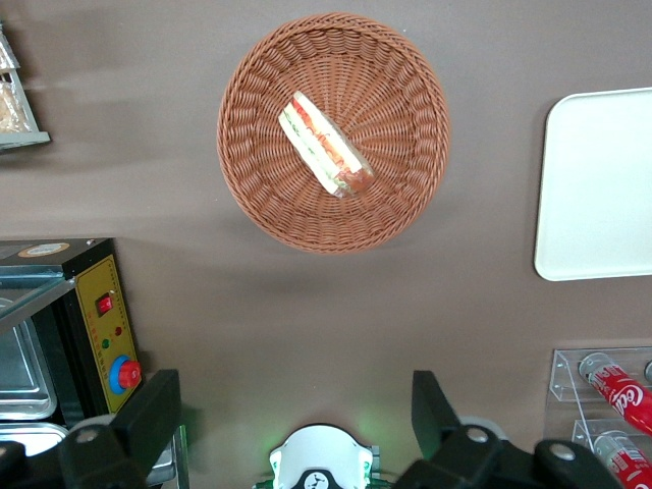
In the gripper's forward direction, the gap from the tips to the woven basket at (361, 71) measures 38.4 cm.
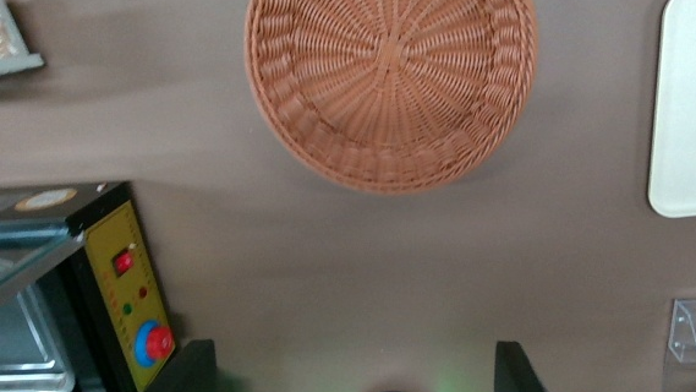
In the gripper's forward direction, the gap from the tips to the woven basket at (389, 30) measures 37.5 cm.
